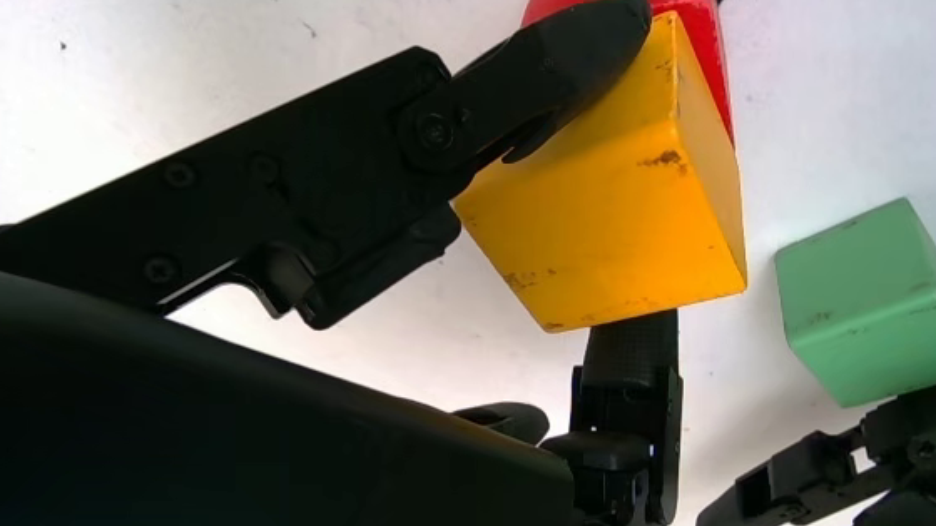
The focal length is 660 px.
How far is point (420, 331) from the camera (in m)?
0.34
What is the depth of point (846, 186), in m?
0.23
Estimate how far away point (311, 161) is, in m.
0.08
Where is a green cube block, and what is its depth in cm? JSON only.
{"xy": [871, 306], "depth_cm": 21.3}
